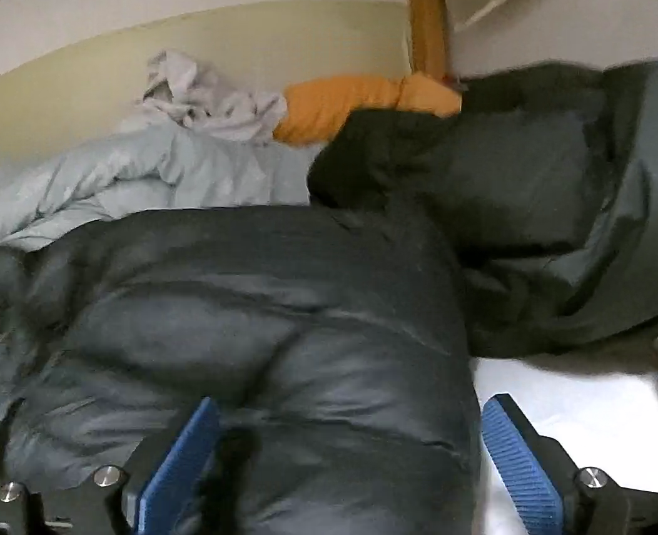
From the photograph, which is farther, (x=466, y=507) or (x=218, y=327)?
(x=218, y=327)

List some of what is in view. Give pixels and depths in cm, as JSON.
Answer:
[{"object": "dark green coat", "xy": [632, 196], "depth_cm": 16.2}]

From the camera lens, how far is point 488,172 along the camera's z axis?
227 mm

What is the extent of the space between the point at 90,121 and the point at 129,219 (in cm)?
90.0

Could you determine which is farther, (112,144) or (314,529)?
(112,144)

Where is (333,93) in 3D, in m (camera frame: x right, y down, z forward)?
(0.005, -0.390, 0.801)

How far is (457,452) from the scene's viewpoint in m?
0.120

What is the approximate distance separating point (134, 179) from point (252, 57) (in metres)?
0.510

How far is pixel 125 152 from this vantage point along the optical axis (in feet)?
1.803

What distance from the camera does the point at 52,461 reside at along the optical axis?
10.3 centimetres

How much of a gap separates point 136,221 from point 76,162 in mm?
528

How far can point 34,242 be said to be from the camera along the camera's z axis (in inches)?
21.07

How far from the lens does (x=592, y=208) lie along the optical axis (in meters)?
0.201

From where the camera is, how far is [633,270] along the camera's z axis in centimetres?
16.9

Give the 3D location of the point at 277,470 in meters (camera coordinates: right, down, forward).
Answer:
(-0.017, 0.064, 0.110)

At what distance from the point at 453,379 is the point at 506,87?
44.1 cm

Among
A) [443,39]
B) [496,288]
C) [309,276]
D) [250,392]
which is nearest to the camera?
[250,392]

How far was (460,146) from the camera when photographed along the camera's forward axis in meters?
0.238
